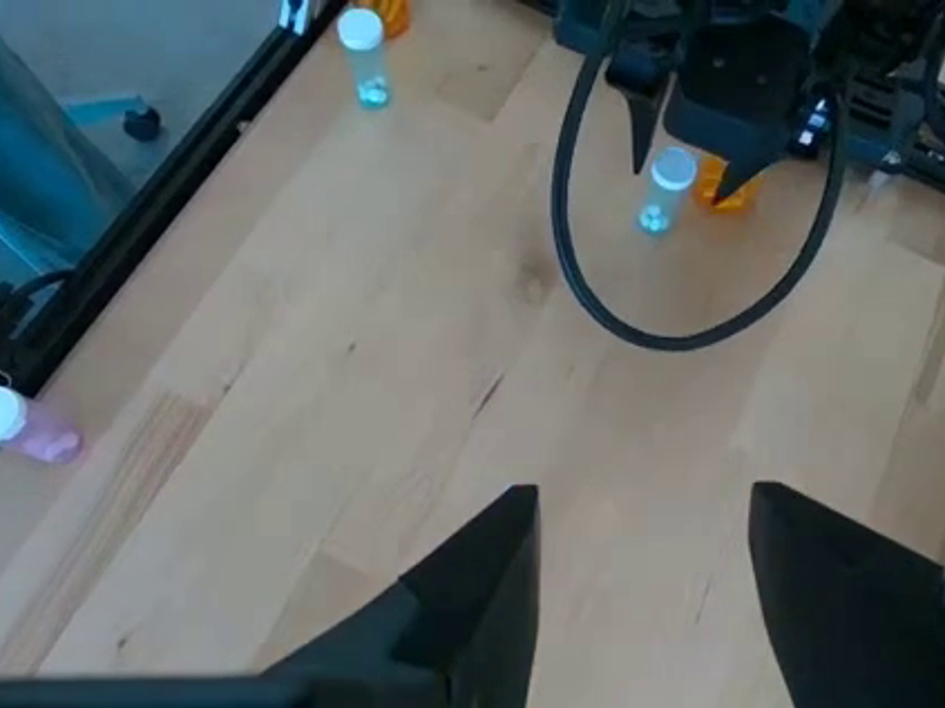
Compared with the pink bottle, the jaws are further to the right in the image.
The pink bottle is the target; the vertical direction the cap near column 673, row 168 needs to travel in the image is down.
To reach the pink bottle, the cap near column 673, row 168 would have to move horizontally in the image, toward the left.
